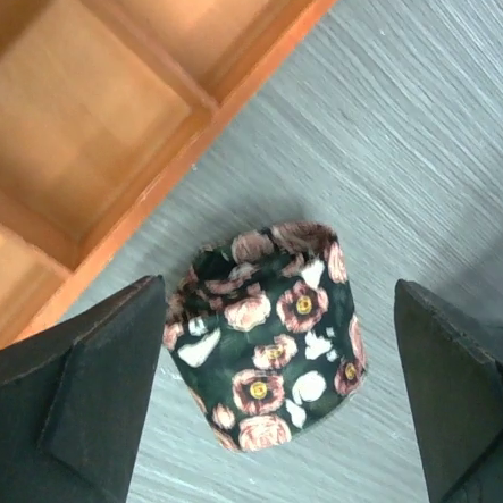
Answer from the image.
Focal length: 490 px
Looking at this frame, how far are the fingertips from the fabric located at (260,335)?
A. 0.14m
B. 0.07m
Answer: B
